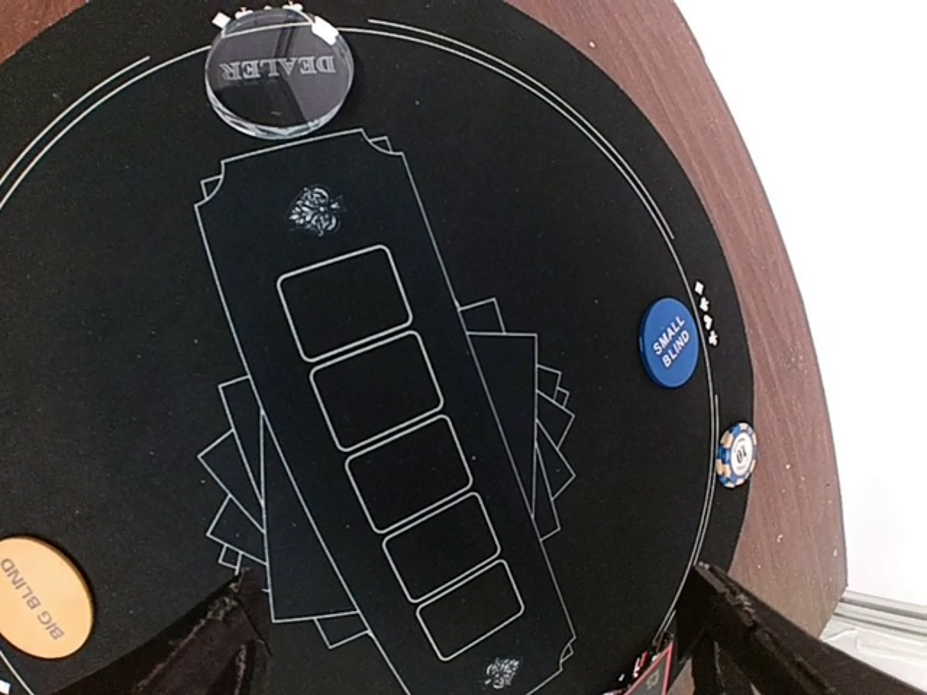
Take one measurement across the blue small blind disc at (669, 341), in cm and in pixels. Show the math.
Real size: about 4.9 cm
Edges: (669, 298), (669, 387)
Size in the image = 387 - 298 = 89 px
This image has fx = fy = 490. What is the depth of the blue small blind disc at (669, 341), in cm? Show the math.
Distance from the camera = focal length * real size / size in the image = 490 * 4.9 / 89 = 27.0 cm
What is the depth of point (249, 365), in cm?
16.1
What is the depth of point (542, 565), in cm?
21.1
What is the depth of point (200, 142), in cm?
15.5
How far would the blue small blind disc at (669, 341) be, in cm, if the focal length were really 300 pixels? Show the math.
Distance from the camera = focal length * real size / size in the image = 300 * 4.9 / 89 = 16.5 cm
